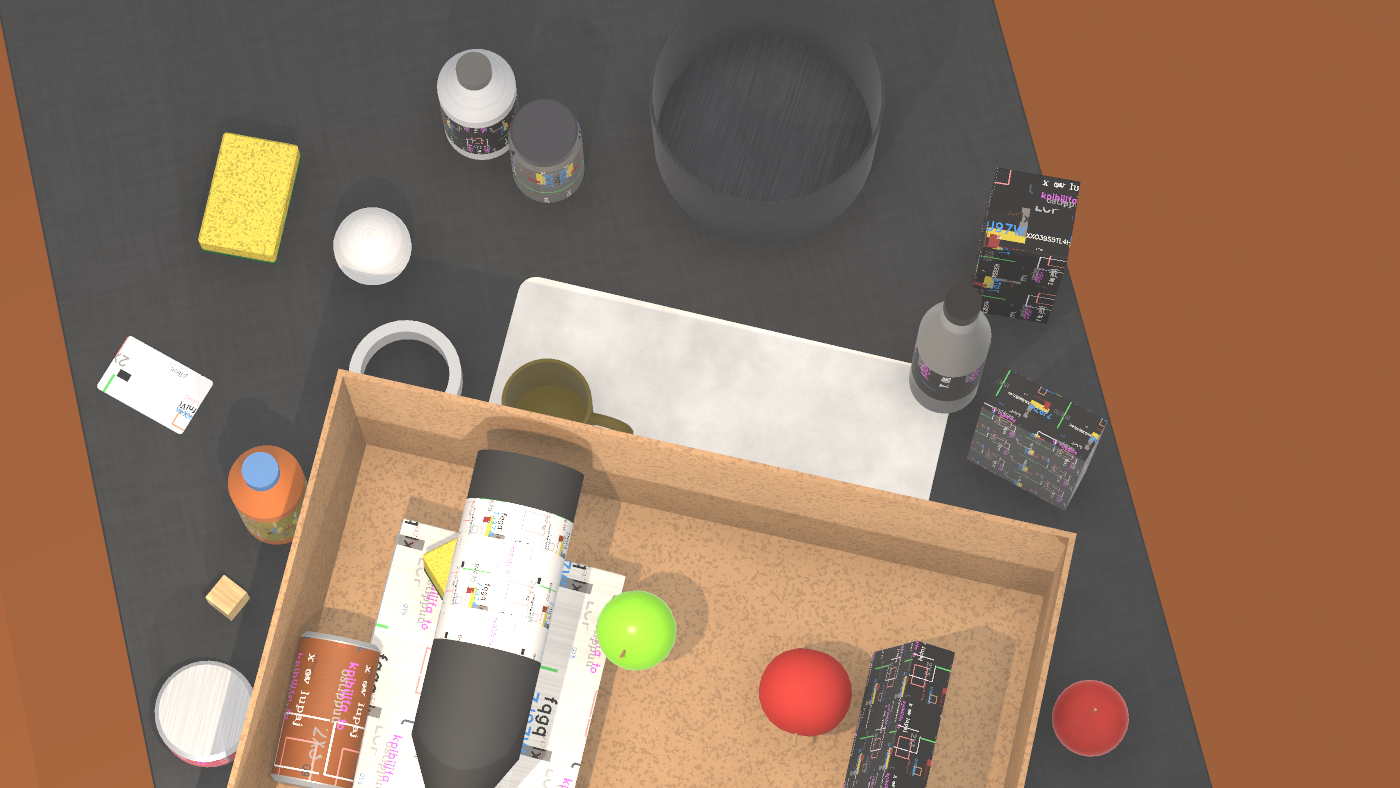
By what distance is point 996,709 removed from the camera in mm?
3058

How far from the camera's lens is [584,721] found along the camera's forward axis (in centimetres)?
300.4

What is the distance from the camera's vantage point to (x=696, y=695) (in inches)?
120.51

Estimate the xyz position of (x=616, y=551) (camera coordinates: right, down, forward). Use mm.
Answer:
(-71, 133, 3094)

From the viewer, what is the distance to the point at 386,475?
10.206ft

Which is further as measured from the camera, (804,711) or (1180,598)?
(1180,598)

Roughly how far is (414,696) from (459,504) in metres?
0.195

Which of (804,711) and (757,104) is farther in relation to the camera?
(757,104)

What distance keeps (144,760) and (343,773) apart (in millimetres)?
1007

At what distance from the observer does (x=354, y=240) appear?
3.102 metres

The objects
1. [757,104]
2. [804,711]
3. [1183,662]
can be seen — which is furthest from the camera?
[1183,662]

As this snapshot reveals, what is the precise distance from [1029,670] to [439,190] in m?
0.661

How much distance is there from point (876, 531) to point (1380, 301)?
119.5 centimetres

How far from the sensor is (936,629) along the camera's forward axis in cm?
307.6

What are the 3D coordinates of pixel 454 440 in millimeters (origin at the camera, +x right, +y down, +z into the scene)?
(-204, 39, 3032)

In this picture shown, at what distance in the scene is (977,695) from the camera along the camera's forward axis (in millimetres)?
3061

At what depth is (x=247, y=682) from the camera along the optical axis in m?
3.034

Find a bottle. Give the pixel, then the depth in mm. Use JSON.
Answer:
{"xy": [477, 103], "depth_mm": 3085}
